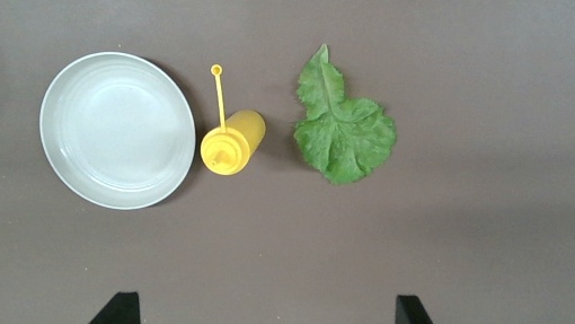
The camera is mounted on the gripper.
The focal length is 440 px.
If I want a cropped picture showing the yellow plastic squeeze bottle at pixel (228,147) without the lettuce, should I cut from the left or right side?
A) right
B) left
A
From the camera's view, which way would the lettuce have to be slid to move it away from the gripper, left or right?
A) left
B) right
B
